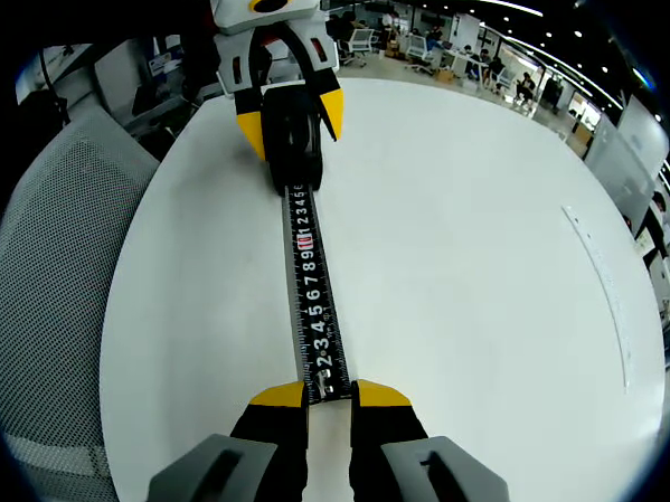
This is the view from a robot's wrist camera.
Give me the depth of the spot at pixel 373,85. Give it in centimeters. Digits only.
40.0

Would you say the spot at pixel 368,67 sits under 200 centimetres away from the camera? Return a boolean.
False

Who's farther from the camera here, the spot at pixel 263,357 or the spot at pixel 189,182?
spot at pixel 189,182

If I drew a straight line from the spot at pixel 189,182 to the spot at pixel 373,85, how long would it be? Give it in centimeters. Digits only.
40.1

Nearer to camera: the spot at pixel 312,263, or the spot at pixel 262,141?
spot at pixel 312,263

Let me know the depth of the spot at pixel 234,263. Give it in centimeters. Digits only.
16.7

